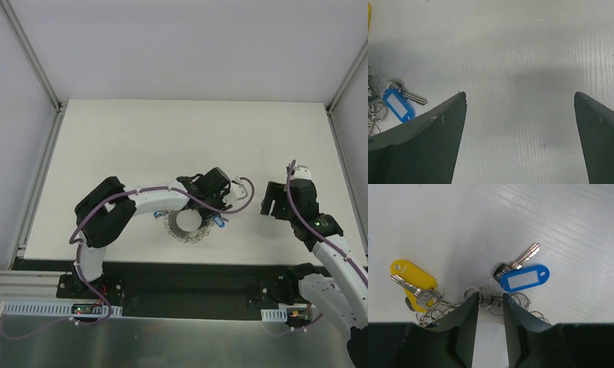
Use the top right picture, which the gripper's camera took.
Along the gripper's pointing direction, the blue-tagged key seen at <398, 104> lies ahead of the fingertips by 57 millimetres.
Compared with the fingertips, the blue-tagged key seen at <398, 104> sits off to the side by 142 millimetres to the left.
